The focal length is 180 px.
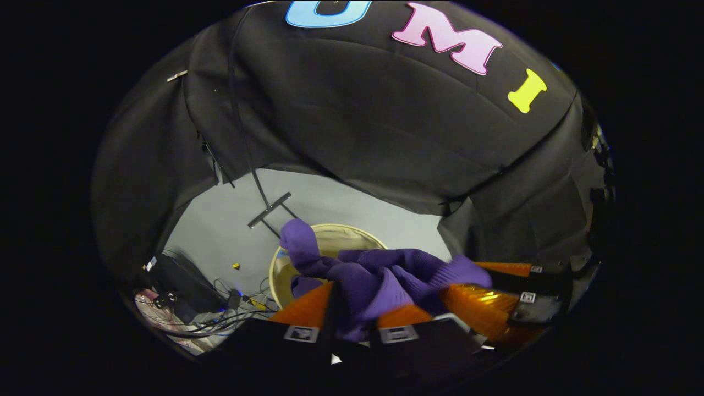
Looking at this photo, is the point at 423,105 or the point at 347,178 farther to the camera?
the point at 347,178

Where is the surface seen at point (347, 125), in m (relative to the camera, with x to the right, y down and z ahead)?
(-0.014, -0.350, 0.646)

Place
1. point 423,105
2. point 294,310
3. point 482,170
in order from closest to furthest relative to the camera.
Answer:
point 294,310 → point 423,105 → point 482,170

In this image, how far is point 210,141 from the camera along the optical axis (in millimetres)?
734

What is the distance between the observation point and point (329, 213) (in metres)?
0.877

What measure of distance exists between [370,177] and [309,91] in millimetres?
547

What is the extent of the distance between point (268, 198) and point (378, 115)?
71.5 cm

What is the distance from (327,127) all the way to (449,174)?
24.16 inches

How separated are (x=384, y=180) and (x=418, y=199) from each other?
0.241 metres

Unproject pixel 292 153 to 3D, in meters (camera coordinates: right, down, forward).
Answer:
(-0.293, -0.275, 0.810)

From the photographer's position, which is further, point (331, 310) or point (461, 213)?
point (461, 213)

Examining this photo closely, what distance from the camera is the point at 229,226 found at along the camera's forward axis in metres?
0.776

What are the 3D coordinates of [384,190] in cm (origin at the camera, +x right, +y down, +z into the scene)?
(17.8, -6.8, 92.3)

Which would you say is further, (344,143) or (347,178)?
(347,178)

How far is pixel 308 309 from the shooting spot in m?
0.087

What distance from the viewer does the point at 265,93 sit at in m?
0.518

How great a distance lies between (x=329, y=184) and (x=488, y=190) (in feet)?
2.962

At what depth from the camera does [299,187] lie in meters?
0.928

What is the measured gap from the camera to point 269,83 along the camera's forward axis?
0.473 metres

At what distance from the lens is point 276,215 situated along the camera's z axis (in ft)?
2.770

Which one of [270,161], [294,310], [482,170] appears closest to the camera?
[294,310]

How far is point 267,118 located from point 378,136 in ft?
1.653

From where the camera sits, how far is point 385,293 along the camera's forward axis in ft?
0.336
